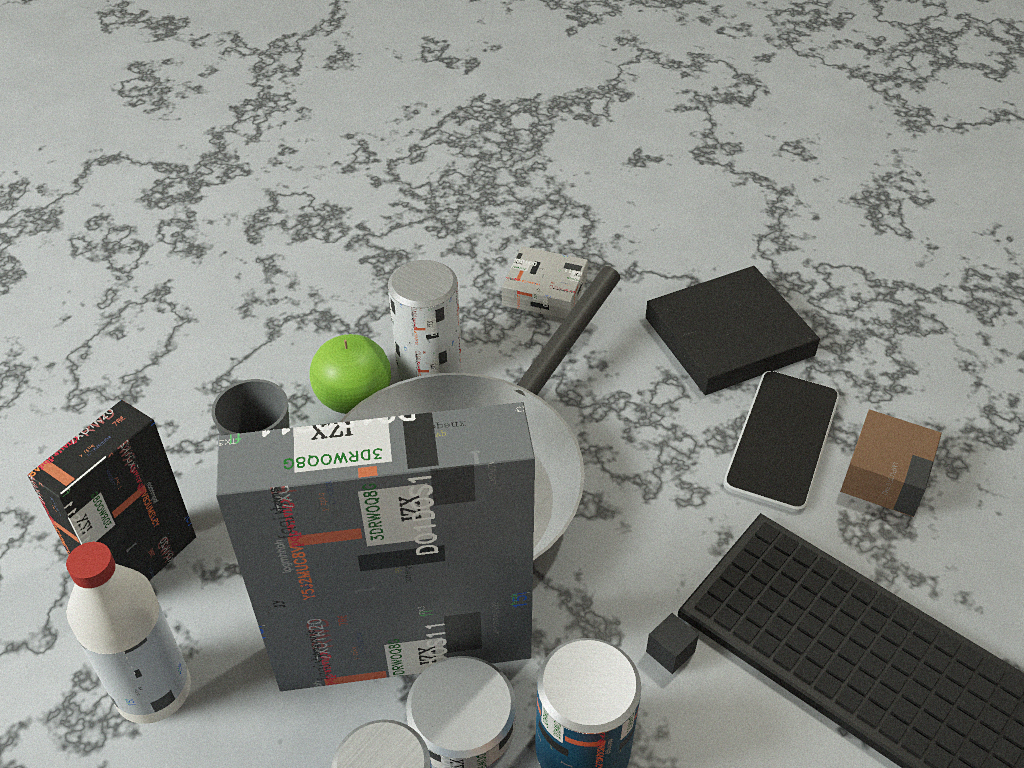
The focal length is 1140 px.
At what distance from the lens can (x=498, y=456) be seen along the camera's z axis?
74.7 cm

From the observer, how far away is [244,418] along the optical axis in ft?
3.44

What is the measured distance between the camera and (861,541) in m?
1.02

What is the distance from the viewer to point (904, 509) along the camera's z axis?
103.6cm

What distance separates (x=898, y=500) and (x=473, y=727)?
441 mm

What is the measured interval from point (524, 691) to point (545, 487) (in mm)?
204

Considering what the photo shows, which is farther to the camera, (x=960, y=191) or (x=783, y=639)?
(x=960, y=191)

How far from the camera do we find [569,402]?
113.3 cm

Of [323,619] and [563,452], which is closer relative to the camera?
[323,619]

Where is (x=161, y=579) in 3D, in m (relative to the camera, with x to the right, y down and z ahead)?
(-0.306, 0.171, 0.996)

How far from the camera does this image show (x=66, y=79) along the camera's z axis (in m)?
1.52

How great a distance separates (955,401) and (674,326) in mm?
287

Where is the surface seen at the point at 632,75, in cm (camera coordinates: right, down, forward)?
(16.1, -41.2, 152.3)

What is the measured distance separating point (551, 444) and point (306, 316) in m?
0.32

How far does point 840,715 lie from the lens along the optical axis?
89.5 cm

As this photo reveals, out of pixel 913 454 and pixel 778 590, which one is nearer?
pixel 778 590

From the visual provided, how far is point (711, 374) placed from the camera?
1.12m
